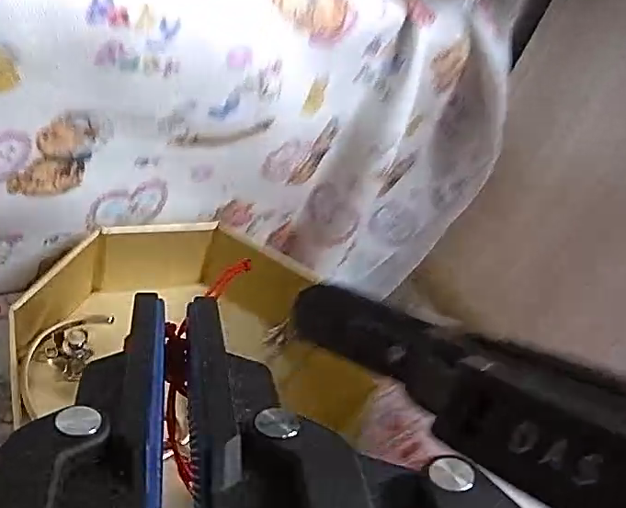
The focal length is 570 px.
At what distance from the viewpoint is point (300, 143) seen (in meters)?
0.243

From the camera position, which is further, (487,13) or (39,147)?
(487,13)

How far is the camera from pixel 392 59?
0.804 feet

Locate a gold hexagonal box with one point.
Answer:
(157,265)

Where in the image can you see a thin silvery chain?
[277, 334]

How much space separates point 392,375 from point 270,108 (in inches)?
4.38

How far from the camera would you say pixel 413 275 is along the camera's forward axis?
39.4cm

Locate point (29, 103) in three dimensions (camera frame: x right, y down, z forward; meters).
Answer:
(-0.081, -0.043, 0.145)

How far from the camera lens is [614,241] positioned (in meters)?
0.295

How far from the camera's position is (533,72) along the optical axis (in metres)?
0.306

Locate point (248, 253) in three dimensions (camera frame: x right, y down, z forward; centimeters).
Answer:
(-2.6, 0.0, 22.7)

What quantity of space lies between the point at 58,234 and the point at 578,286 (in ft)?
0.935

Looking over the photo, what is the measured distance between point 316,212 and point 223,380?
0.213 m

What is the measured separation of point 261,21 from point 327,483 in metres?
0.146

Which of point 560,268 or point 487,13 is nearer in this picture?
point 487,13

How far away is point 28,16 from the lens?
0.389ft

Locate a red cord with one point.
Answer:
(171, 412)

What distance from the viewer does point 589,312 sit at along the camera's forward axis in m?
0.315

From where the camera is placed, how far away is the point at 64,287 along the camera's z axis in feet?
0.635

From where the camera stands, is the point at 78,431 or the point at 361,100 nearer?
the point at 78,431
